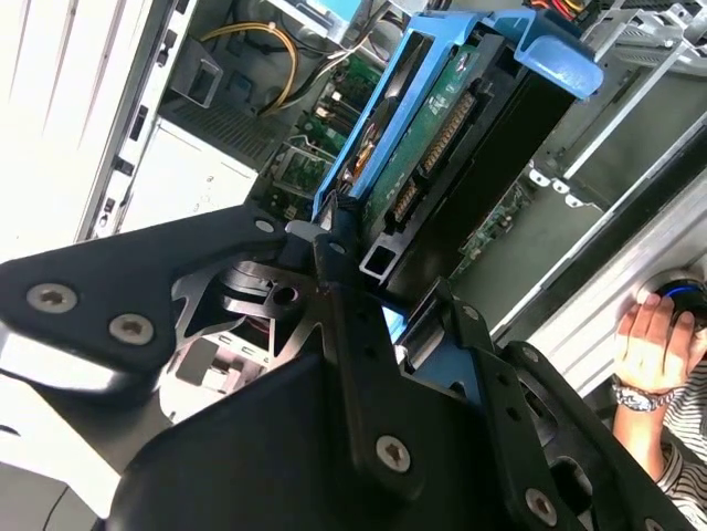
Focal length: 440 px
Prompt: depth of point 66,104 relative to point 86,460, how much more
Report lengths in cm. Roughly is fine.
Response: 40 cm

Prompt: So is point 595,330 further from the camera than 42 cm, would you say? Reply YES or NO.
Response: YES

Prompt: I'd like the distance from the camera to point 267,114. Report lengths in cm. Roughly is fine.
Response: 43 cm

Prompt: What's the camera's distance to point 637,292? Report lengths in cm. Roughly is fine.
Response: 55 cm

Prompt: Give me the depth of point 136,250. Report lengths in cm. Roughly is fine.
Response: 8 cm

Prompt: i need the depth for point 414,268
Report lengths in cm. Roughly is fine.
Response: 13 cm

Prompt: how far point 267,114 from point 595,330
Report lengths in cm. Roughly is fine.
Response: 49 cm

